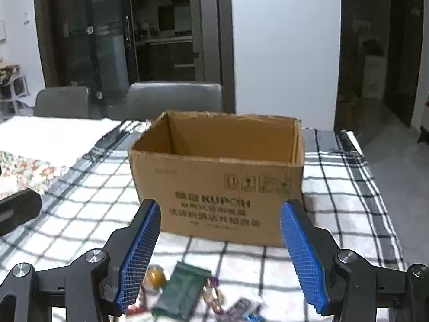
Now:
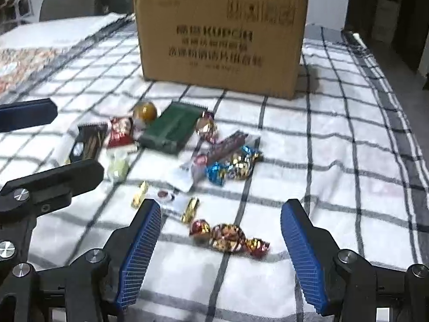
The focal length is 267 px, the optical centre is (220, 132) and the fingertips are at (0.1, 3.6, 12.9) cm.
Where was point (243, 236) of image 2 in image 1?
out of view
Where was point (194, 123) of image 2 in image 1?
[200, 290]
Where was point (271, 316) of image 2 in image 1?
out of view
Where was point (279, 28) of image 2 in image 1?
[276, 196]
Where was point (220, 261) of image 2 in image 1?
out of view
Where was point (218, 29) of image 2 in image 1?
[216, 198]
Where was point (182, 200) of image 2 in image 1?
out of view
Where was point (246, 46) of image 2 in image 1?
[244, 211]
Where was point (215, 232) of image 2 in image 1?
out of view
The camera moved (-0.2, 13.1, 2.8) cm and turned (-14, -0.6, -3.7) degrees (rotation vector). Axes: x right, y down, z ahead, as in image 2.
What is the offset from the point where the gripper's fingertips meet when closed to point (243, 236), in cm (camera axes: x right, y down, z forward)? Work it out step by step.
Same point in image 1: out of view, so can't triangulate
Estimated depth ~ 19.0 cm
Right of the camera ~ 1.7 cm
Down from the camera ~ 7.8 cm
From the fingertips = (right, down, depth) - fingertips = (1.7, 7.8, 19.0) - (0.1, 3.6, 12.9) = (1.6, 4.2, 6.1) cm
Between the fingers? no
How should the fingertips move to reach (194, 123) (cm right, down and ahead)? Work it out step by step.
Same point in image 1: (200, 290)
Lens distortion: too large to triangulate
Estimated depth ~ 31.0 cm
Right of the camera = (x - centre x) * depth / focal length = (194 - 220) * 31.0 / 267 = -3.0 cm
Down from the camera = (y - centre y) * depth / focal length = (123 - 132) * 31.0 / 267 = -1.0 cm
From the fingertips = (right, down, depth) - fingertips = (-3.0, -1.0, 31.0) - (0.1, 3.6, 12.9) = (-3.1, -4.6, 18.1) cm
Between the fingers? no
